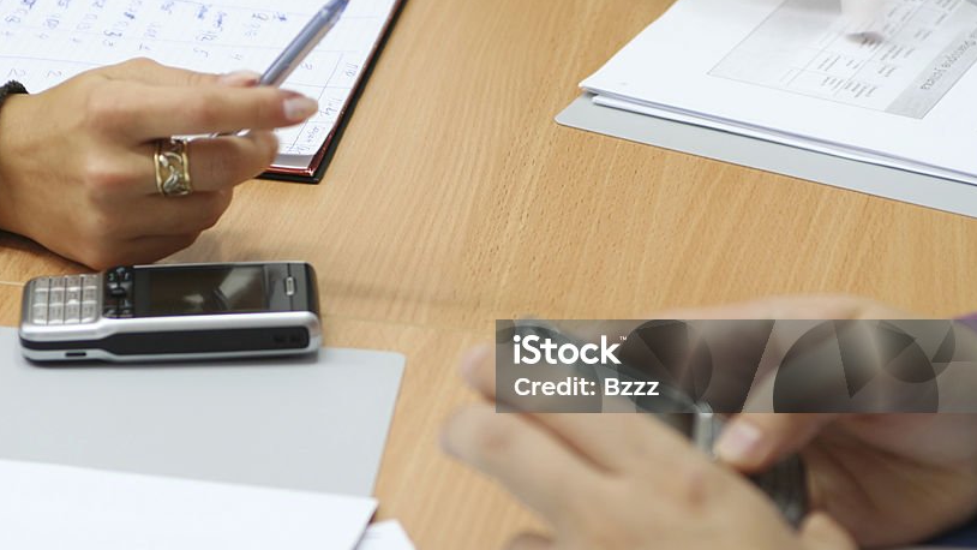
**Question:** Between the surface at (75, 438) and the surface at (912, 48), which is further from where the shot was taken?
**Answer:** the surface at (912, 48)

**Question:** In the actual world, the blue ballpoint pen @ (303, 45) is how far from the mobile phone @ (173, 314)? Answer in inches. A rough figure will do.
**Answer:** 4 inches

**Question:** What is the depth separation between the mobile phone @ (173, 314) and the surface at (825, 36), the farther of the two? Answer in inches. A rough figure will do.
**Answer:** 6 inches

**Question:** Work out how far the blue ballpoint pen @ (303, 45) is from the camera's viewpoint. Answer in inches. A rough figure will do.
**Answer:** 26 inches

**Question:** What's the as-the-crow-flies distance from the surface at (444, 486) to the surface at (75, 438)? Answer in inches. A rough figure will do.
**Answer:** 5 inches

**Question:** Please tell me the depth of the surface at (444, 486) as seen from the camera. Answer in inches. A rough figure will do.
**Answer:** 24 inches

